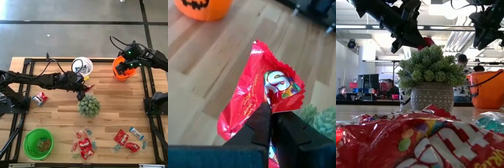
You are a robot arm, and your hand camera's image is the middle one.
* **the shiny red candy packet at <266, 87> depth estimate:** 0.106 m
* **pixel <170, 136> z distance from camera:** 0.249 m
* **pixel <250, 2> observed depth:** 0.450 m
